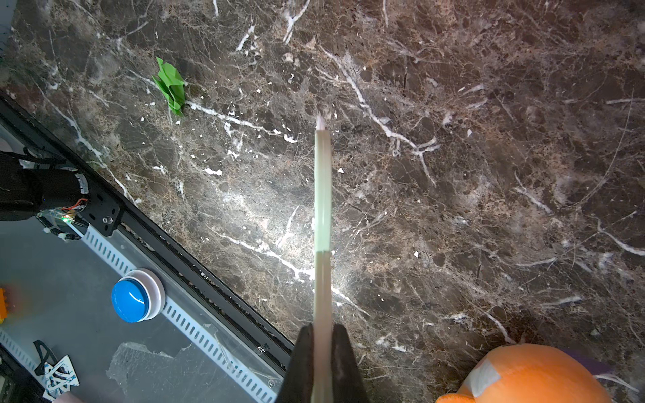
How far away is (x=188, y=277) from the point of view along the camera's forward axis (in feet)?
1.301

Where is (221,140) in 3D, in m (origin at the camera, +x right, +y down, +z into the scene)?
(-0.152, -0.100, 0.351)

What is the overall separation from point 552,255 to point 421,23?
310mm

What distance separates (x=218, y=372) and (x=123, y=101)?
46.7cm

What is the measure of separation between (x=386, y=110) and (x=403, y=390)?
1.237ft

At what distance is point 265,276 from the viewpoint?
364 millimetres

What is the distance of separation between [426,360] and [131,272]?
0.501 m

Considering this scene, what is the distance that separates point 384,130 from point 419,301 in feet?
0.738

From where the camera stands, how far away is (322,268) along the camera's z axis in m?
0.093

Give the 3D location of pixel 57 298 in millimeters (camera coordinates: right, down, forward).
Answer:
(-543, 172, 467)

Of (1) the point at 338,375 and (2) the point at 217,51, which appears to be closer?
(1) the point at 338,375

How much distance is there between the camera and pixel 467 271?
0.982ft

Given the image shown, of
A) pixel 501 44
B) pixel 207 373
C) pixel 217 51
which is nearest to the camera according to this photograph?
pixel 501 44

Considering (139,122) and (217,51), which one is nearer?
(217,51)

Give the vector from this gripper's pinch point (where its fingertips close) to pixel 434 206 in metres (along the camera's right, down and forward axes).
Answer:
(0.152, -0.054, 0.204)

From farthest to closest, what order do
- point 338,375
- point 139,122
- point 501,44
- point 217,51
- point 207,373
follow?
point 207,373 → point 139,122 → point 217,51 → point 501,44 → point 338,375

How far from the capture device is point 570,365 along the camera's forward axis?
0.762 feet

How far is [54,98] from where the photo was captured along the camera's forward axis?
410 mm

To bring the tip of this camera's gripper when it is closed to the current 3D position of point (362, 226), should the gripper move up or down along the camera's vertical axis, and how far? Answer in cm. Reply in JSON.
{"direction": "up", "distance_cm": 2.8}

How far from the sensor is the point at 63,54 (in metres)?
0.394

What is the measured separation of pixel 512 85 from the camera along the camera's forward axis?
0.265m

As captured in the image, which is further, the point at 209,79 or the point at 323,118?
the point at 209,79

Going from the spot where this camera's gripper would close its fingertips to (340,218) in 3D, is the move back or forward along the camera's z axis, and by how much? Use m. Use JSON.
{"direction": "forward", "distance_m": 0.232}

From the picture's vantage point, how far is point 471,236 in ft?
0.961

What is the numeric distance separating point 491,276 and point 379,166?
198 millimetres

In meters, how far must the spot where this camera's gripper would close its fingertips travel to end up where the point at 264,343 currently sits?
0.338

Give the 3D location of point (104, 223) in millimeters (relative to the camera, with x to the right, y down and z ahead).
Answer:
(-389, 23, 408)
